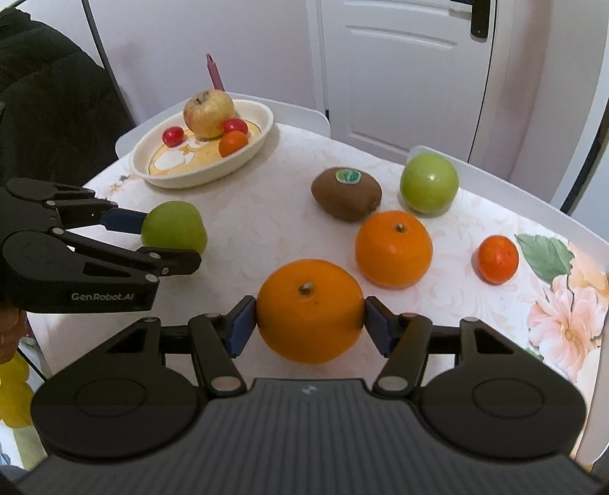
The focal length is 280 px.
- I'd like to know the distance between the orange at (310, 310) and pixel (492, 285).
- 16.7 cm.
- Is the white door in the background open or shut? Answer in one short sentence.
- The white door appears to be shut.
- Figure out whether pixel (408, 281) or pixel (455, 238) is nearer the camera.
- Pixel (408, 281).
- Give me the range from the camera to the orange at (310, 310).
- 12.1 cm.
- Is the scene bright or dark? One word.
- Bright
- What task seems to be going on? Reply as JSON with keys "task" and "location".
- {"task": "picking up fruit with grippers", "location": "table"}
